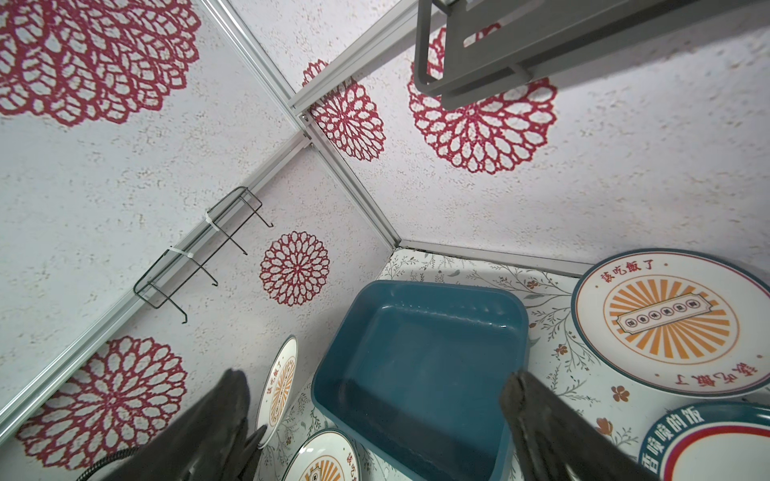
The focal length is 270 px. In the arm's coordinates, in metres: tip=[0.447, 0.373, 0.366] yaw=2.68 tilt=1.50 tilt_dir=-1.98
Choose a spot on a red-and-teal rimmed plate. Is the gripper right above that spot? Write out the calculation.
Red-and-teal rimmed plate: pixel (669, 309)
Where the gripper would land: below the picture
Error right in the picture ≈ 0.205 m
Error up in the picture ≈ 0.176 m
Picture right, in the arm's axes = (cos(yaw), sin(yaw)) = (cos(2.68), sin(2.68)) = (-0.895, 0.445)
Picture up, in the arm's axes = (-sin(yaw), cos(yaw)) = (-0.445, -0.895)
Move = error right × picture right + error up × picture up = 0.205 × (-0.895, 0.445) + 0.176 × (-0.445, -0.895) = (-0.262, -0.066) m
New position = tip + move = (0.447, 0.373) + (-0.262, -0.066) = (0.185, 0.307) m
Length of the move = √((-0.262)² + (-0.066)²) = 0.270 m
Lined up (within 0.02 m)? 0.270 ≥ 0.02, so no
